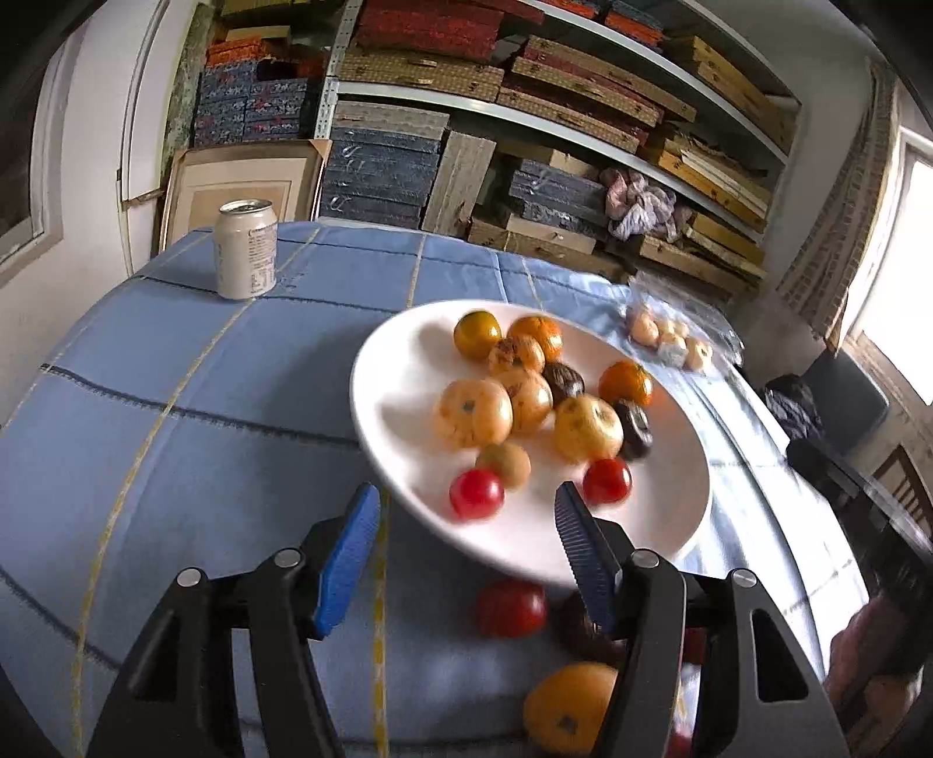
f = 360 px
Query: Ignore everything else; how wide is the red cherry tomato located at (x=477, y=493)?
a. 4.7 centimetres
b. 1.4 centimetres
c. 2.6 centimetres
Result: c.
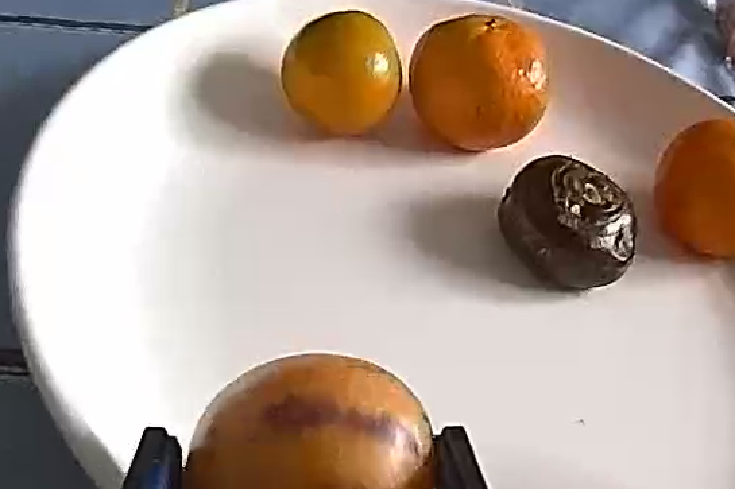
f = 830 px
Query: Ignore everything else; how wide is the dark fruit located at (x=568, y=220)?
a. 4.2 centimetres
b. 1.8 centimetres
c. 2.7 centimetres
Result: a.
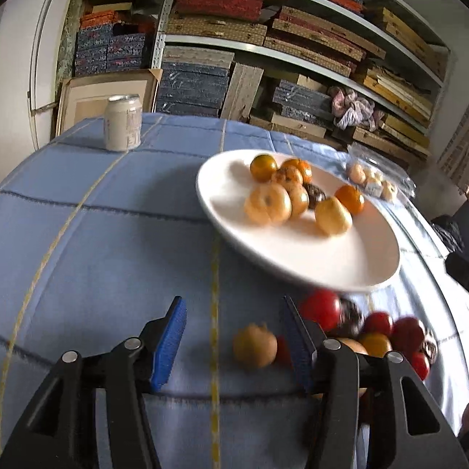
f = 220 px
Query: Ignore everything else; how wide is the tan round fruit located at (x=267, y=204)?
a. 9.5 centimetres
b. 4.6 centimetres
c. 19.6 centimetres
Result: b.
